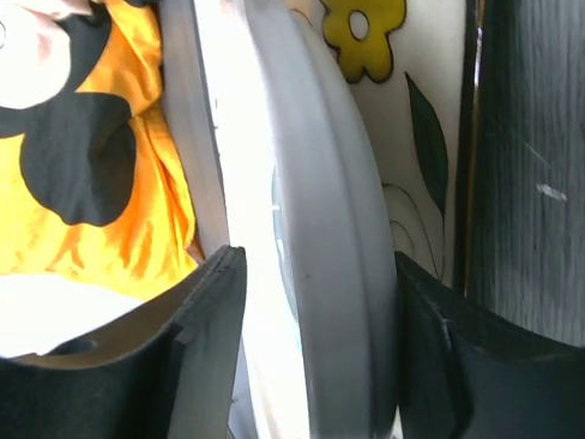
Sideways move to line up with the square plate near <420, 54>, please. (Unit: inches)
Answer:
right: 1.3 inches
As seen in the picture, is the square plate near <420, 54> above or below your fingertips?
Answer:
above
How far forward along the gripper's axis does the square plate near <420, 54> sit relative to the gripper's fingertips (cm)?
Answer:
4.1 centimeters
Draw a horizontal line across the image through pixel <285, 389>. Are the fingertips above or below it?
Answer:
above
